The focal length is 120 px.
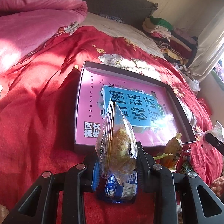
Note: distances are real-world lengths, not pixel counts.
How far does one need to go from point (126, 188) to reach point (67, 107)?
0.175 m

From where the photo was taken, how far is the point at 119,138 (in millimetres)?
109

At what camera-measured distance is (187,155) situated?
199mm

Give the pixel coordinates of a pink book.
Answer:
[122, 106]

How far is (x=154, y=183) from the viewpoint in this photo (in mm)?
63

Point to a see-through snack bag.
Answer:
(116, 142)

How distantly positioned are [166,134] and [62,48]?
1.340 feet

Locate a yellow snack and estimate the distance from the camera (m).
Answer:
(173, 151), 0.185 m

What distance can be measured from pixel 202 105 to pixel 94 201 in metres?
1.764

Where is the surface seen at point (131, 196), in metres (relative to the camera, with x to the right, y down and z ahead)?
(0.027, 0.131, 0.144)

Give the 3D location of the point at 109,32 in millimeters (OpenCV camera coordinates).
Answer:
(-26, -577, 705)

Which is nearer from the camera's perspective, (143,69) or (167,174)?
(167,174)

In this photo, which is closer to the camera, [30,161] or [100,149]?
[100,149]

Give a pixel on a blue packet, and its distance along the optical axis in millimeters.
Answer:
(120,188), 150 millimeters

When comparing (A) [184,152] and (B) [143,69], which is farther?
(B) [143,69]

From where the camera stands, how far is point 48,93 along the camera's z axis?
0.713 feet

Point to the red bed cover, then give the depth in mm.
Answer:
(28,108), 187 mm

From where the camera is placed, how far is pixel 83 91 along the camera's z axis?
0.831 ft

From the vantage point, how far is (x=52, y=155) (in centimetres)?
15.2

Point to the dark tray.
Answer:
(80, 102)

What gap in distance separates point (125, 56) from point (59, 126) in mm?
417

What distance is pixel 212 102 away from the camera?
4.086 ft

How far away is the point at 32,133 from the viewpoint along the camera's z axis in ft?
0.523
